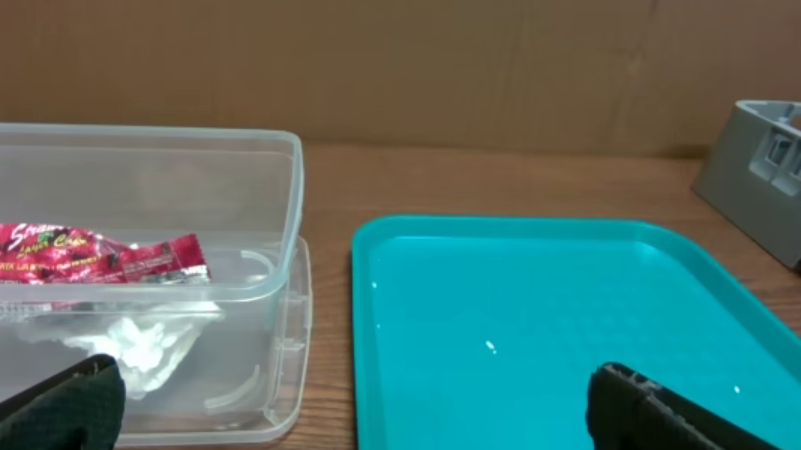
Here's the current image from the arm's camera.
side offset from the jaws to the red wrapper located at <32, 254>: Left 18.5 cm.
fingers to the tray located at <504, 300> forward along the gripper's axis: 22.7 cm.
the red wrapper located at <32, 254> z-depth: 27.3 cm.
the tray located at <504, 300> left/right from fingers: Right 10.8 cm.
